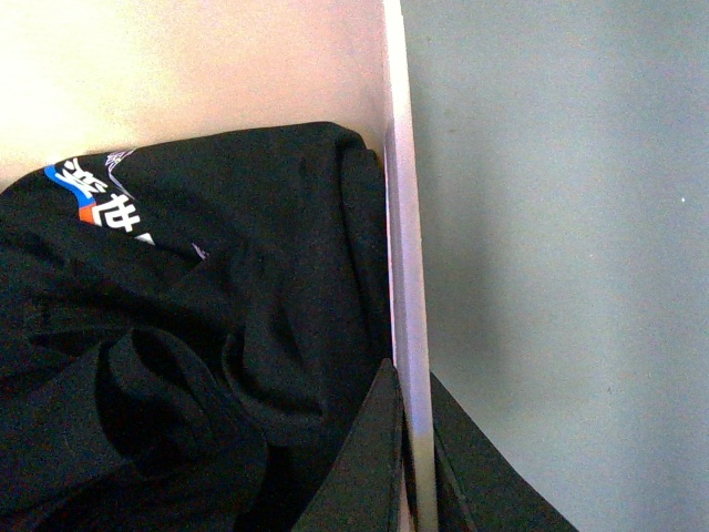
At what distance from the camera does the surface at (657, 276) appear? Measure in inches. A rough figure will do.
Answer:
~12 inches
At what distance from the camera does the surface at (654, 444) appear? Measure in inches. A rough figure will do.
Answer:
~11 inches
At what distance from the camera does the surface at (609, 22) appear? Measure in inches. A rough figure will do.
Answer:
~13 inches
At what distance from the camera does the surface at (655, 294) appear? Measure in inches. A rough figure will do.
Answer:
~12 inches
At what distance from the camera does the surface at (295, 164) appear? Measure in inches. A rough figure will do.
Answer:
~9 inches
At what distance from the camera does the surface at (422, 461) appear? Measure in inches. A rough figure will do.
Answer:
~3 inches
